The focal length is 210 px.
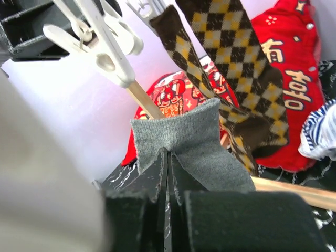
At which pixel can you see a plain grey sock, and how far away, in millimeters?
(194, 138), 144 millimeters

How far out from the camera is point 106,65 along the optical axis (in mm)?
142

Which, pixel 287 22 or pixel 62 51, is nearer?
pixel 62 51

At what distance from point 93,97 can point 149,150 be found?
0.752 metres

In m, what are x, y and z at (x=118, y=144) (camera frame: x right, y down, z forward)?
(-0.228, 0.071, 0.918)

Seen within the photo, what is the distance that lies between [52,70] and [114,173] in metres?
0.450

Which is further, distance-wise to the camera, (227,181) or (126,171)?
(126,171)

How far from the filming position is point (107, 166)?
91.5 cm

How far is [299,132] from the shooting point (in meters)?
0.444

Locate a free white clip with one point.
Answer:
[105, 50]

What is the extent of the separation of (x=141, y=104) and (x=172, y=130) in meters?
0.264

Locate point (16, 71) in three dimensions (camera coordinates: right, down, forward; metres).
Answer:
(-0.510, -0.189, 0.678)

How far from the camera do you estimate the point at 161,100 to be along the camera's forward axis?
0.697 metres

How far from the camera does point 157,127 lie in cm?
13.7

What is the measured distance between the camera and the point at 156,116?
0.415 metres

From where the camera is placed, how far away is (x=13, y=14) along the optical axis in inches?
6.28

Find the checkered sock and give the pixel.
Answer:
(231, 68)

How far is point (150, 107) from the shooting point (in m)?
0.403

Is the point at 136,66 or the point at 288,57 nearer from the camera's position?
the point at 288,57

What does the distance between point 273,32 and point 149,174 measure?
55.6 centimetres
